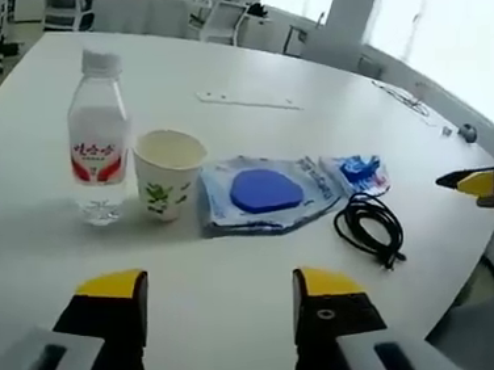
To hold on to the paper cup with a single half-width crop, which side should I cut away, left or right? Right.
Pulled directly away from the camera, would the bottle near <97, 120> lead the way ahead of the paper cup? No.
